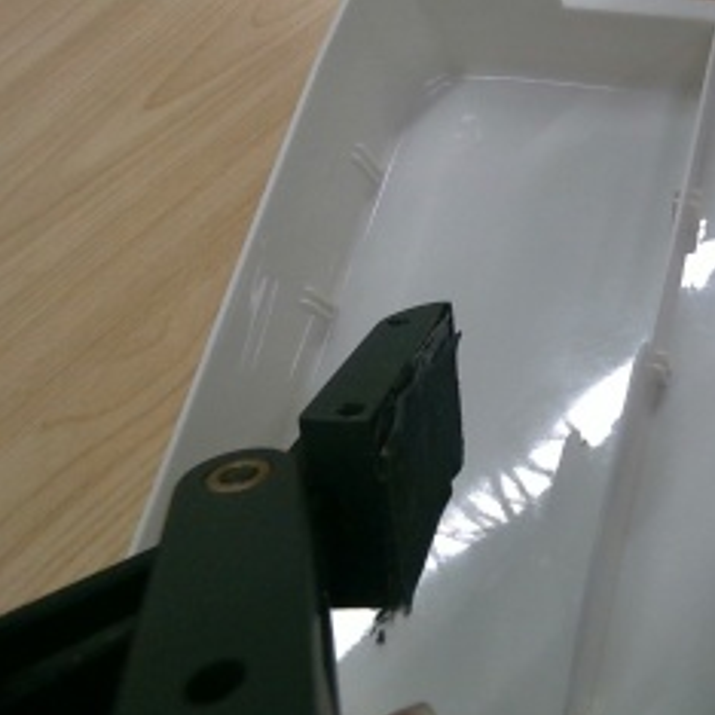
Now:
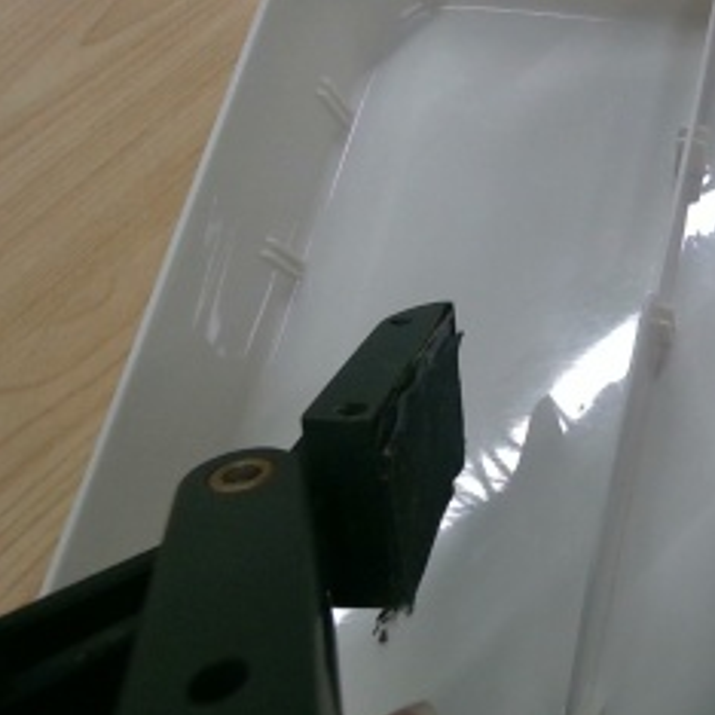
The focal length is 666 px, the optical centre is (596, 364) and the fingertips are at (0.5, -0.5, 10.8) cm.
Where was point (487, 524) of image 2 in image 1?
[493, 539]
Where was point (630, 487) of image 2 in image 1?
[628, 512]
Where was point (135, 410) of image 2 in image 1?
[192, 442]
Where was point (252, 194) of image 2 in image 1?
[294, 248]
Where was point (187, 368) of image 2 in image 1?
[236, 403]
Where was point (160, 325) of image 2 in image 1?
[216, 362]
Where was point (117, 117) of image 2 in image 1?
[173, 174]
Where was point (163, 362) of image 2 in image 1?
[216, 397]
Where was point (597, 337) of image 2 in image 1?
[599, 377]
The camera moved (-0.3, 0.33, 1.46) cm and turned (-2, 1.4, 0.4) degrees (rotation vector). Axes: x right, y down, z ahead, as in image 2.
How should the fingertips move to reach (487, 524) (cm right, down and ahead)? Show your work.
In image 1: (493, 539)
Lens distortion: small
Corrected for the turn = (493, 539) rotated by (2, -1.4, -0.4) degrees = (478, 516)
Parallax in x = 478 - 487 = -9 px, too small to triangulate
Depth by eye: about 13.4 cm
Right of the camera = (x - centre x) * depth / focal length = (487 - 596) * 13.4 / 666 = -2.2 cm
Down from the camera = (y - centre y) * depth / focal length = (524 - 364) * 13.4 / 666 = 3.2 cm
Offset = (right, down, depth) - fingertips = (-2.2, 3.2, 13.4) - (0.5, -0.5, 10.8) = (-2.7, 3.7, 2.6) cm
Would closing now pinch that exact spot? no
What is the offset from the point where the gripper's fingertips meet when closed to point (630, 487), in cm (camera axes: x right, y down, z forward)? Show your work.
In image 1: (628, 512)
Lens distortion: small
Corrected for the turn = (628, 512) rotated by (2, -1.4, -0.4) degrees = (612, 487)
Parallax in x = 612 - 630 = -18 px
Pixels from centre = 612 - 596 = 16 px
Depth = (focal length * move right - pixels from centre * move ahead) / parallax = (666 * (-0.3) - 16 * 1.46) / (-18) = (-199.8 - 23.36) / (-18) = -223.16 / (-18) = 12.4 cm
Right of the camera = (x - centre x) * depth / focal length = (630 - 596) * 12.4 / 666 = 0.6 cm
Down from the camera = (y - centre y) * depth / focal length = (487 - 364) * 12.4 / 666 = 2.3 cm
Offset = (right, down, depth) - fingertips = (0.6, 2.3, 12.4) - (0.5, -0.5, 10.8) = (0.1, 2.8, 1.6) cm
Would closing now pinch that exact spot? no
